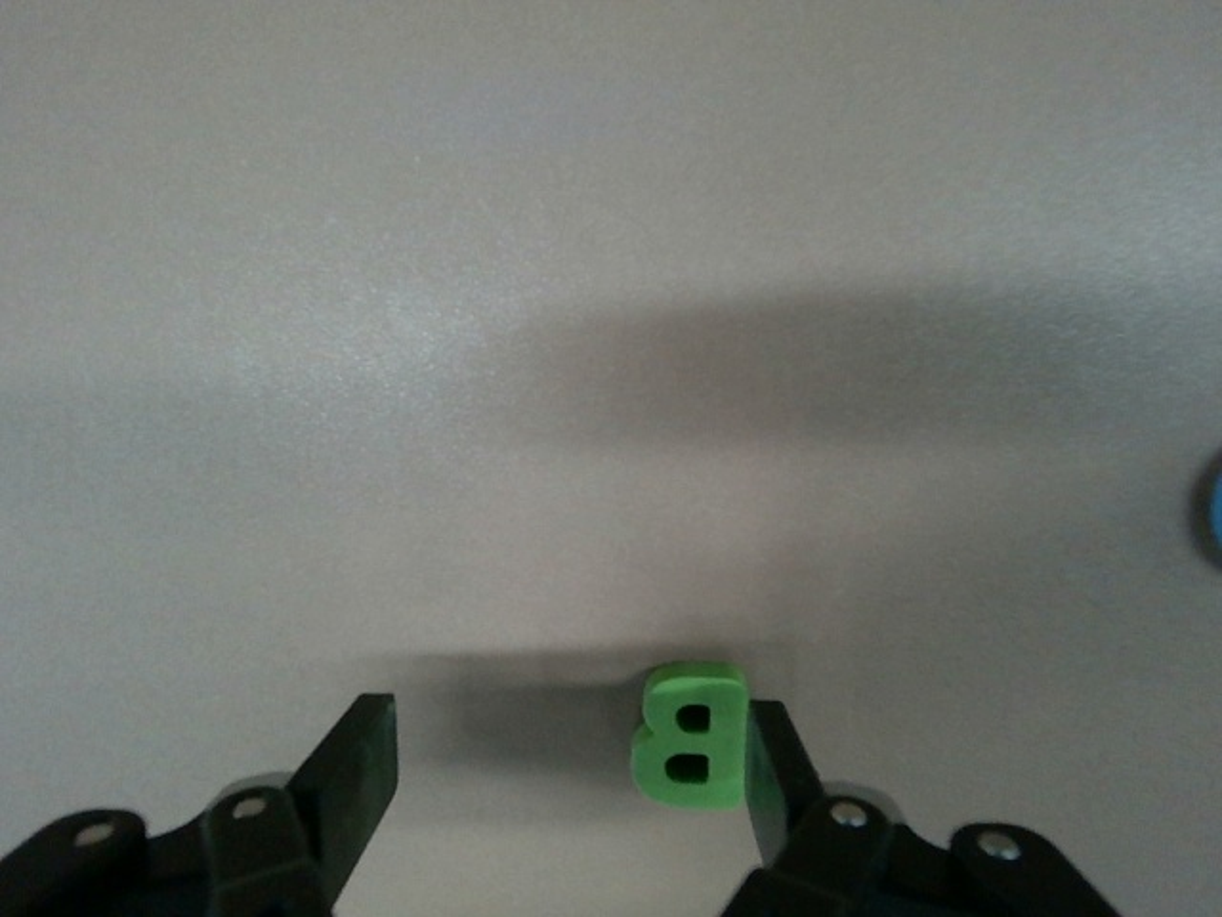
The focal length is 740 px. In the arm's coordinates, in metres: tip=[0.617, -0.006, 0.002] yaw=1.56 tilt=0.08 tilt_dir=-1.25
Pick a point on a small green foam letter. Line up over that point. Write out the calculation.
Small green foam letter: at (690, 746)
Spot straight below the gripper: (573, 736)
Gap right in the image ≈ 0.026 m
Gap up in the image ≈ 0.002 m
Image right, in the arm's axes = (cos(yaw), sin(yaw)) = (cos(1.56), sin(1.56)) = (0.011, 1.000)
Image up, in the arm's axes = (-sin(yaw), cos(yaw)) = (-1.000, 0.011)
Move = gap right * image right + gap up * image up = 0.026 * (0.011, 1.000) + 0.002 * (-1.000, 0.011) = (-0.002, 0.026) m
New position = tip + move = (0.617, -0.006) + (-0.002, 0.026) = (0.615, 0.020) m
Length of the move = sqrt((-0.002)^2 + 0.026^2) = 0.026 m
Lined up to begin with (within 0.02 m)? 0.026 >= 0.02, so no
